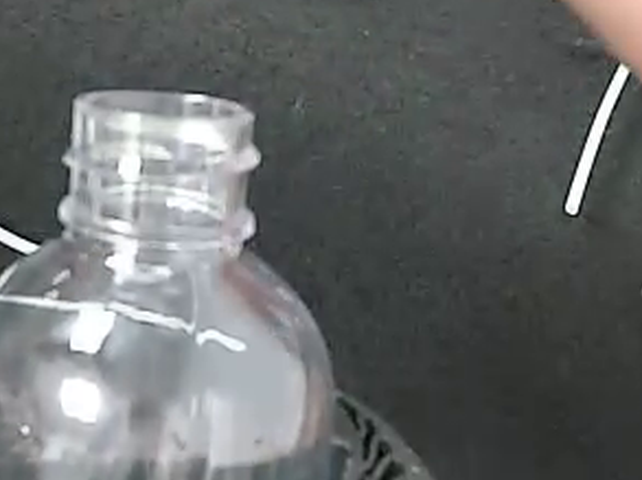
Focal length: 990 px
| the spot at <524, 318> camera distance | 0.256 m. |
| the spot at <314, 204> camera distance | 0.264 m. |
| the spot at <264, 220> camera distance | 0.259 m. |
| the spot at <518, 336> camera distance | 0.254 m. |
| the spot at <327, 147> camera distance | 0.273 m. |
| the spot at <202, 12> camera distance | 0.289 m. |
